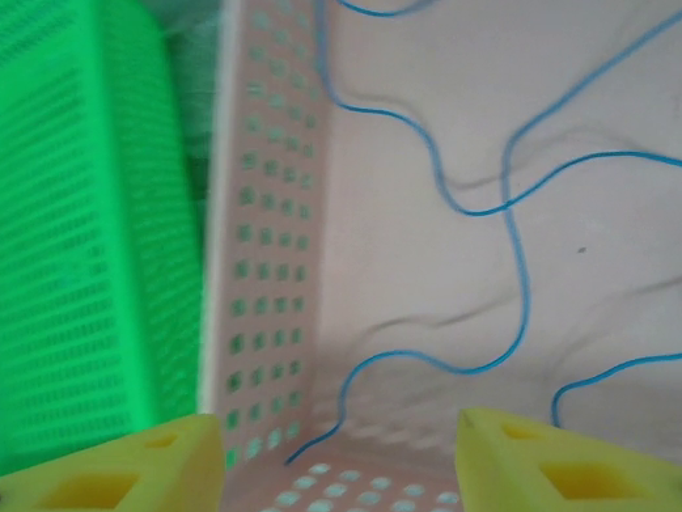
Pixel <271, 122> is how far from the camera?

22.1 centimetres

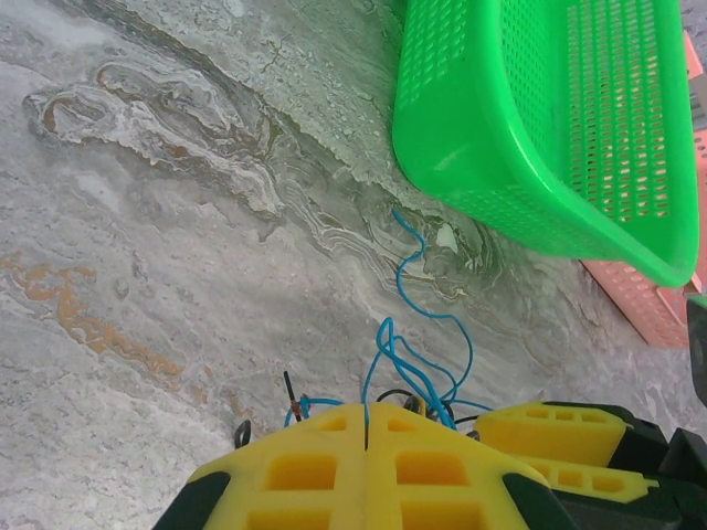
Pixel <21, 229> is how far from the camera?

14.6 centimetres

